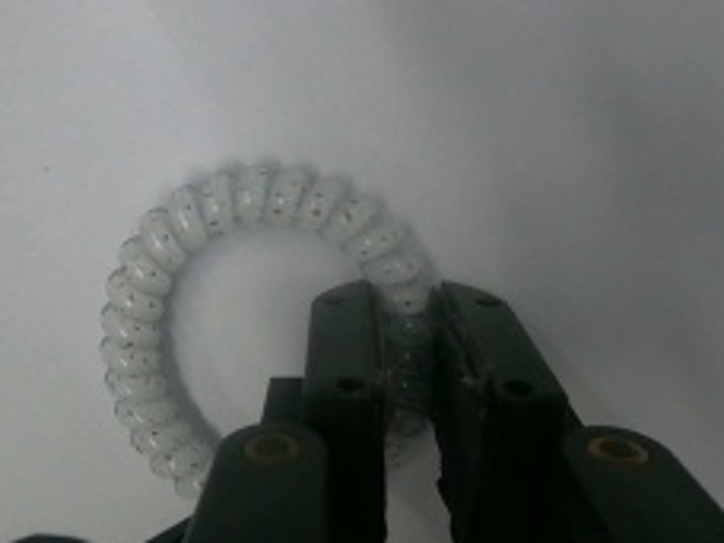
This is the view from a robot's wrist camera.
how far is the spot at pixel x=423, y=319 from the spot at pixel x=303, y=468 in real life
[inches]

1.2 inches

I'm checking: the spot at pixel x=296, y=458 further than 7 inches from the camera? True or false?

false

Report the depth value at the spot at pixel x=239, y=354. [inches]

4.3 inches

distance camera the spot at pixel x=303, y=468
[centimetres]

6.8 centimetres

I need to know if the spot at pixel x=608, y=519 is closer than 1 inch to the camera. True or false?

false

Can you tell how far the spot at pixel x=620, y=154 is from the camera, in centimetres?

10.8 centimetres

